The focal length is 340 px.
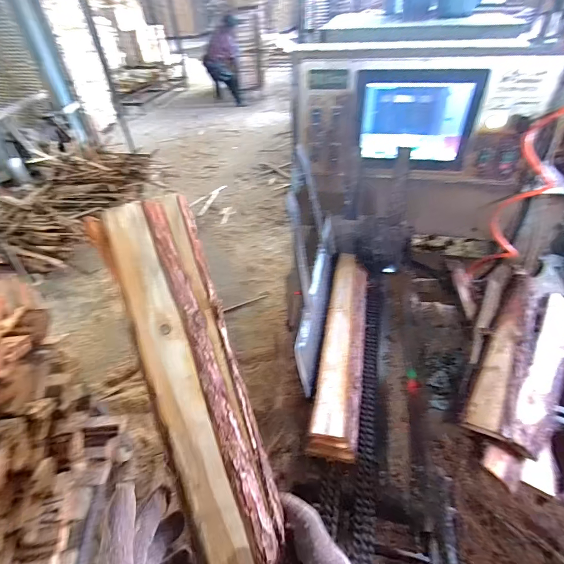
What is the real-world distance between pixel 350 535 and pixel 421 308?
0.549 meters

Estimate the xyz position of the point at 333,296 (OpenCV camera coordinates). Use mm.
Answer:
(127, 36, 847)

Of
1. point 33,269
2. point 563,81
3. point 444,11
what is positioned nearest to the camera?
point 563,81

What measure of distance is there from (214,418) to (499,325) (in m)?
0.664

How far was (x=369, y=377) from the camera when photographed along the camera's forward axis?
0.758 meters

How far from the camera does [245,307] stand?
2.138 m

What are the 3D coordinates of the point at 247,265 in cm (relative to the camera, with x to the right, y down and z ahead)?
(-25.0, -11.8, 250.4)

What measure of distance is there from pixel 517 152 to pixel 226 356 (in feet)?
2.751

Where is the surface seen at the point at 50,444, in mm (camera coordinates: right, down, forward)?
(-689, 484, 1024)

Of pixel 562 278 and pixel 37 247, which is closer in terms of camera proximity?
pixel 562 278

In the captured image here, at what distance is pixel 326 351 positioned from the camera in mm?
724

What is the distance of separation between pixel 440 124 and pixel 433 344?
53.6cm

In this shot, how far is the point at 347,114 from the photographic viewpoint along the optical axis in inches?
34.49

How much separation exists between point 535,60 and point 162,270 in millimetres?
852

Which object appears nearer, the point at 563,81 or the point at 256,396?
the point at 563,81

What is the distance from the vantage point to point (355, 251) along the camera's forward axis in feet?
3.130

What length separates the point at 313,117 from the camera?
2.956 ft

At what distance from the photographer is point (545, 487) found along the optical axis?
0.535 meters

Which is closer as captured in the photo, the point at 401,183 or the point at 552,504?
the point at 401,183

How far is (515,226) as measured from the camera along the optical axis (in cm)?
93.1

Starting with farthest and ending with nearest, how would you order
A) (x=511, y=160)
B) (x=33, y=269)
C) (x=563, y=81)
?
(x=33, y=269), (x=511, y=160), (x=563, y=81)

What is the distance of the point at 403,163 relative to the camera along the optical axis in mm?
744

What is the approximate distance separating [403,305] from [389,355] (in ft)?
0.556
